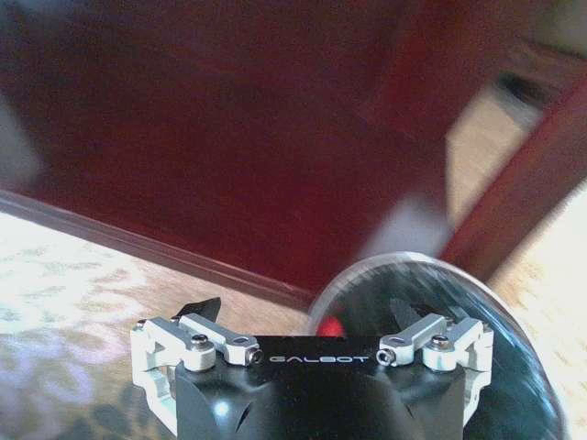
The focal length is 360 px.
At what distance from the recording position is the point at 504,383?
340 mm

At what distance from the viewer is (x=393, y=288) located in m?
0.370

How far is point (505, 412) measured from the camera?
13.28 inches

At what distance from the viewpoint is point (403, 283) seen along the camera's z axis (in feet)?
1.201
